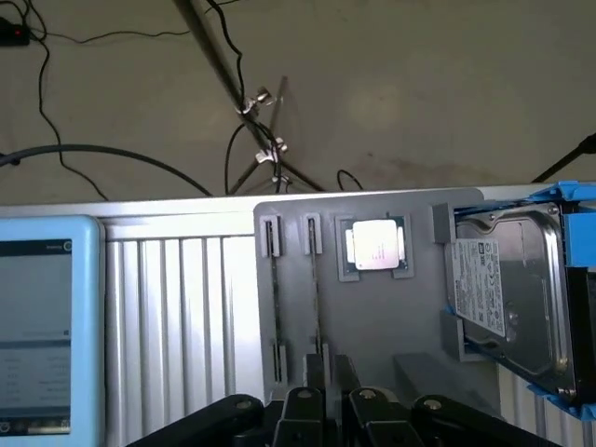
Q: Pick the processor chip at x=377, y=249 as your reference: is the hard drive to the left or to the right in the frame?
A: Right.
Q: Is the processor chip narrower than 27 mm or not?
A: No.
